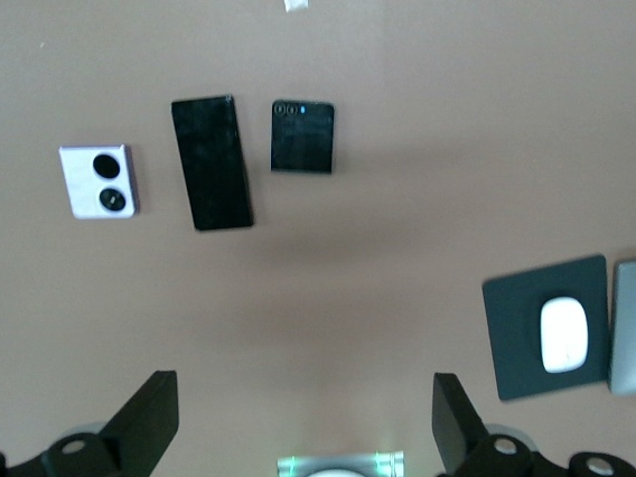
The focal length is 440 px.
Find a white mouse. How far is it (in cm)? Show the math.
Pixel: (562, 323)
Endpoints: (541, 334), (587, 334)
Size in pixels = 587 - 541 = 46 px
Physical size ~ 6.0 cm
Distance from the camera = focal length * physical size / size in pixels = 440 * 6.0 / 46 = 57.4 cm
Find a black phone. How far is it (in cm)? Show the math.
Pixel: (204, 121)
Endpoints: (201, 99), (223, 228)
Size in pixels = sqrt((223 - 201)**2 + (228 - 99)**2) = 131 px
Physical size ~ 15.3 cm
Distance from the camera = focal length * physical size / size in pixels = 440 * 15.3 / 131 = 51.4 cm
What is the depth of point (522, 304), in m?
0.576
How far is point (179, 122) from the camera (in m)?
0.492
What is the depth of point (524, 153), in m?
0.513
